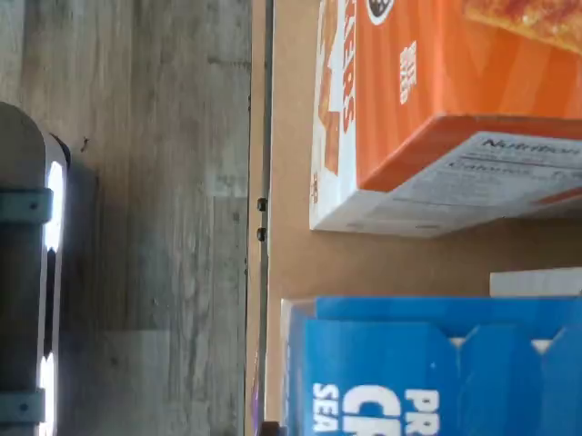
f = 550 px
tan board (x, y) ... (291, 255)
